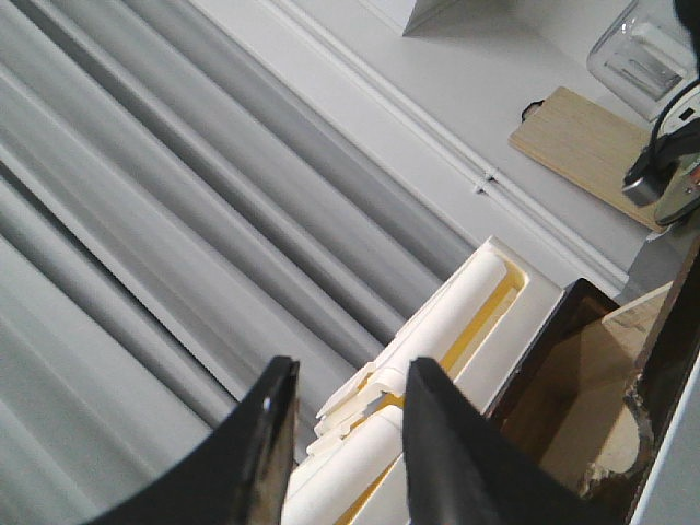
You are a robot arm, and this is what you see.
the dark wooden box @ (580,373) distance from lens: 47 centimetres
d(the dark wooden box @ (580,373), the point at (496,457)): 44 centimetres
further back: the point at (198,137) or the point at (282,322): the point at (198,137)
measured distance the point at (537,20) to the point at (615,264): 70 centimetres
closer: the point at (537,20) or the point at (293,34): the point at (293,34)
